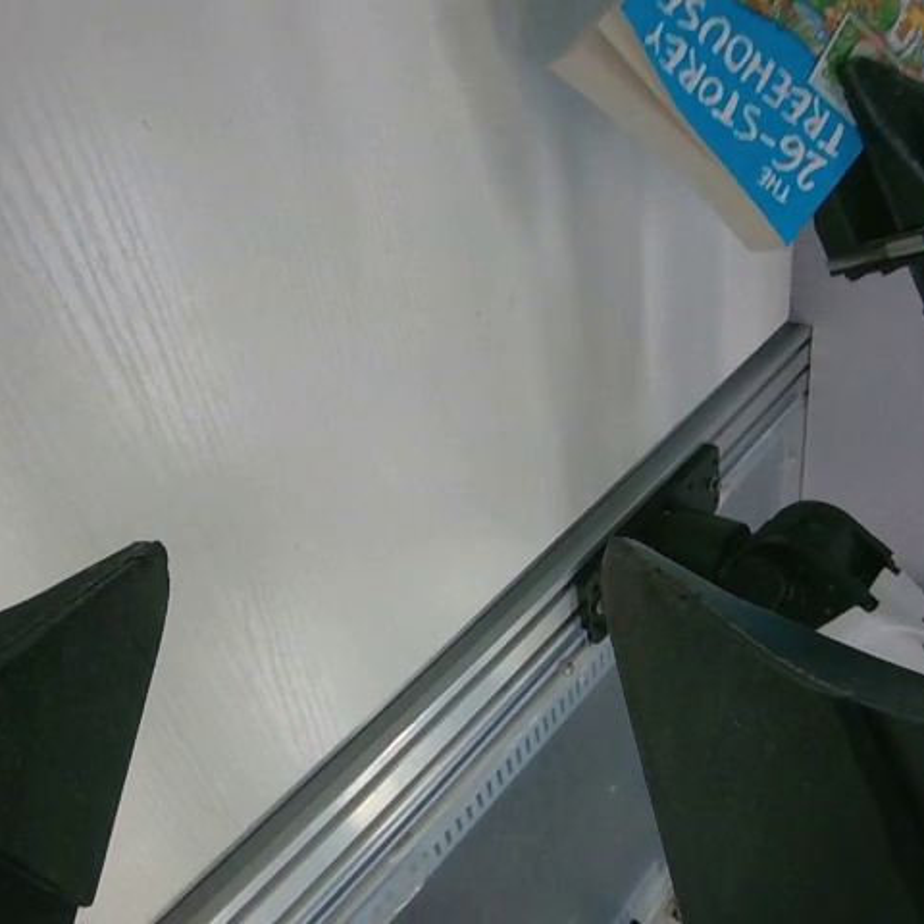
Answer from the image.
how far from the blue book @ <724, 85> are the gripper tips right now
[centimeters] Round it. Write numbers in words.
twenty-eight centimetres
